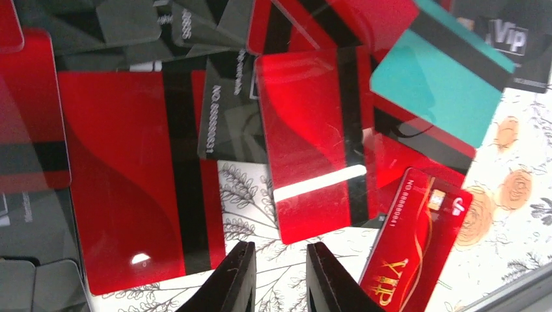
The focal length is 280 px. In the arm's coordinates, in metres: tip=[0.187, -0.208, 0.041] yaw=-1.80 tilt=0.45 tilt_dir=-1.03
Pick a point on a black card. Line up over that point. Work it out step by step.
Black card: pixel (230, 130)
Where the gripper would land: (257, 222)
Gap right in the picture ~ -0.012 m
Gap up in the picture ~ 0.041 m
Picture right, in the arm's axes = (cos(yaw), sin(yaw)) = (cos(-1.80), sin(-1.80)) = (-0.227, -0.974)
Picture up, in the arm's axes = (-sin(yaw), cos(yaw)) = (0.974, -0.227)
Move = gap right * picture right + gap up * picture up = -0.012 * (-0.227, -0.974) + 0.041 * (0.974, -0.227) = (0.043, 0.002) m
Goal = tip + move = (0.187, -0.208) + (0.043, 0.002) = (0.230, -0.206) m
Distance to move = sqrt(0.043**2 + 0.002**2) = 0.043 m
Lined up already (within 0.02 m)? 0.043 >= 0.02, so no
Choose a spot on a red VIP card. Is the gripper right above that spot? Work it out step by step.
Red VIP card: pixel (33, 149)
Where the gripper would land: (257, 222)
Gap right in the picture ~ -0.080 m
Gap up in the picture ~ 0.037 m
Picture right, in the arm's axes = (cos(yaw), sin(yaw)) = (cos(-1.80), sin(-1.80)) = (-0.227, -0.974)
Picture up, in the arm's axes = (-sin(yaw), cos(yaw)) = (0.974, -0.227)
Move = gap right * picture right + gap up * picture up = -0.080 * (-0.227, -0.974) + 0.037 * (0.974, -0.227) = (0.054, 0.070) m
Goal = tip + move = (0.187, -0.208) + (0.054, 0.070) = (0.241, -0.138) m
Distance to move = sqrt(0.054**2 + 0.070**2) = 0.088 m
Lined up (within 0.02 m)? 0.088 >= 0.02, so no
